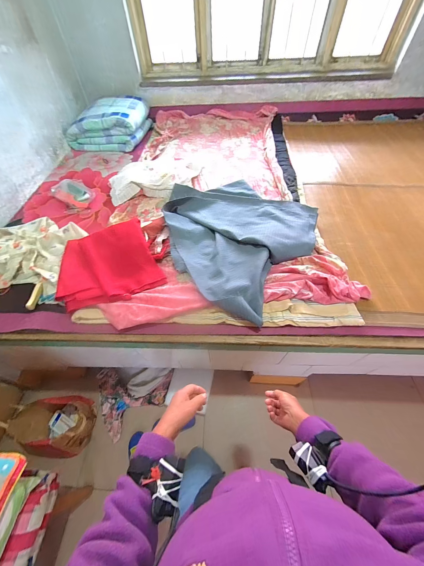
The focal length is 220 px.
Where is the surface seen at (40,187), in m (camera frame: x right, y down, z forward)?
(-1.025, -0.566, 1.315)

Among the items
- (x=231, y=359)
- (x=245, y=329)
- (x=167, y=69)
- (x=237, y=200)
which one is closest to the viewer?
(x=245, y=329)

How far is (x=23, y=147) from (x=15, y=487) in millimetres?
1543

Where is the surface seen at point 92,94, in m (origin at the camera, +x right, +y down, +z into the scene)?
(-0.972, -1.527, 1.791)

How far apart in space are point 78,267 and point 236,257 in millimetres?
631

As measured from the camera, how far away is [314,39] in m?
1.629

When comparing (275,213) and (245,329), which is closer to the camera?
(245,329)

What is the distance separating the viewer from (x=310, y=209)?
3.525ft

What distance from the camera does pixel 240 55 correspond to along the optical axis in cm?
168.6

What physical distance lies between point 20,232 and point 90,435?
108.9 centimetres

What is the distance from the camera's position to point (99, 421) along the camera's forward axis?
4.052 ft

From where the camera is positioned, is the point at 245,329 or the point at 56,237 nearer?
the point at 245,329

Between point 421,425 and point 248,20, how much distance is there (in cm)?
273.9

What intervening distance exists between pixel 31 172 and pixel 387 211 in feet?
6.492

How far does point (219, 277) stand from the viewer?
32.27 inches

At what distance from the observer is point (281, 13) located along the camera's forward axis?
1534 mm

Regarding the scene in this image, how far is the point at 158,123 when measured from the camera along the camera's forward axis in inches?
69.58

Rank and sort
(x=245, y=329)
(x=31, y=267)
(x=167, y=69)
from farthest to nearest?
(x=167, y=69), (x=31, y=267), (x=245, y=329)

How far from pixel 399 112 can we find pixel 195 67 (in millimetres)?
1759

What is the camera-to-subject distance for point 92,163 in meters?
1.494

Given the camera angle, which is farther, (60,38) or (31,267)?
(60,38)

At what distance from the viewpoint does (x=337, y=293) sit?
2.453 ft

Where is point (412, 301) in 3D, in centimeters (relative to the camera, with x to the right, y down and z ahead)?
(74.2, 6.9, 81.7)
